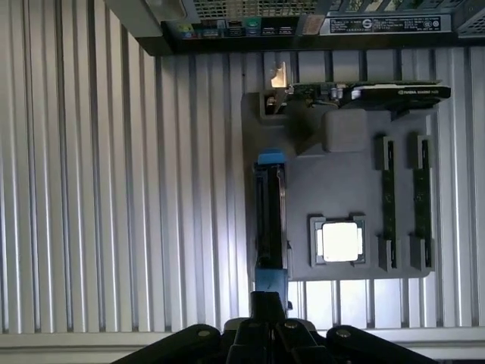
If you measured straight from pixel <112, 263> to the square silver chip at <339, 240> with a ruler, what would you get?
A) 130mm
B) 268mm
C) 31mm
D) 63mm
B
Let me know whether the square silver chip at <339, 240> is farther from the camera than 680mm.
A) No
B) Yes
A
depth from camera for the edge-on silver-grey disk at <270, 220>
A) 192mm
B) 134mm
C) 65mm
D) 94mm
A
